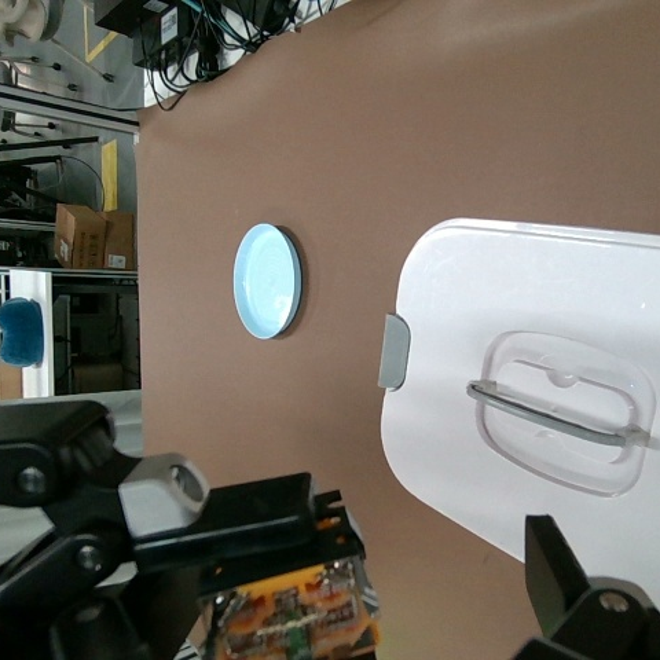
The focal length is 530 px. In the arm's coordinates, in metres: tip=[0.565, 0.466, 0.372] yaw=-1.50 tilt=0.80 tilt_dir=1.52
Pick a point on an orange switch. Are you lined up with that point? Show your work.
Orange switch: pixel (290, 616)
Where the gripper would land if lowered vertically: (642, 420)
Offset right in the image ~ 0.022 m, ignoring height (the point only appears left of the landing spot because of the viewpoint)
Offset up in the image ~ -0.003 m
Image right, in the arm's axes = (cos(yaw), sin(yaw)) = (cos(-1.50), sin(-1.50)) = (0.071, -0.997)
Image up, in the arm's axes = (-sin(yaw), cos(yaw)) = (0.997, 0.071)
Move = offset right * image right + offset up * image up = 0.022 * (0.071, -0.997) + (-0.003) * (0.997, 0.071) = (-0.001, -0.022) m
Goal = tip + move = (0.565, 0.466) + (-0.001, -0.022) = (0.564, 0.444) m
Length of the move = sqrt((-0.001)**2 + (-0.022)**2) = 0.022 m
Lined up (within 0.02 m)? 0.022 >= 0.02, so no
